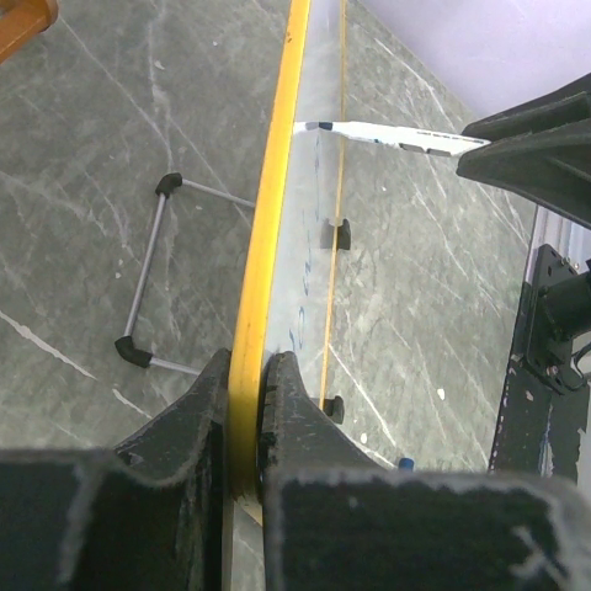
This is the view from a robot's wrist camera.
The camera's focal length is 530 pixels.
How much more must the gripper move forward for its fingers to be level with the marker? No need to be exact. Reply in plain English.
Ignoring sideways offset, the marker is ahead of the fingertips along the gripper's pointing direction by 5in.

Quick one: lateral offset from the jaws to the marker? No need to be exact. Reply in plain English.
The off-center distance of the marker from the gripper centerline is 3in to the right.

